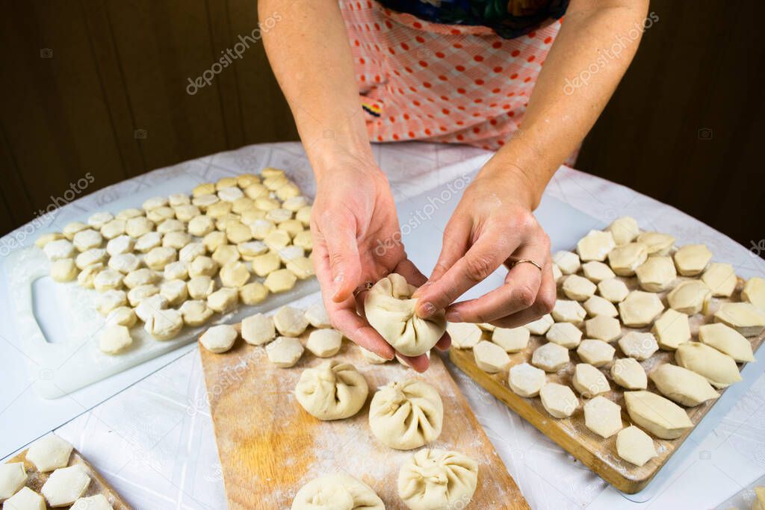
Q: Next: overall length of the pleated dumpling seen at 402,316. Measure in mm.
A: 70 mm
